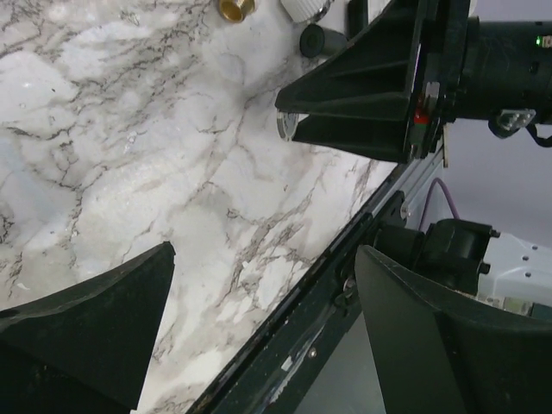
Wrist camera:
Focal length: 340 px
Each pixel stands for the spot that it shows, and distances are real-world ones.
est. distance the spot at pixel <435, 205> to the spot at pixel <170, 155>: 23.9in
lens-to-spot at pixel <55, 147> distance: 7.1in
camera range to the spot at pixel <372, 272>: 4.9in
camera range to the spot at pixel <435, 205>: 27.2in
range to the spot at pixel <170, 155>: 9.1in
closer: the spot at pixel <361, 49> or the spot at pixel <321, 262>: the spot at pixel <361, 49>
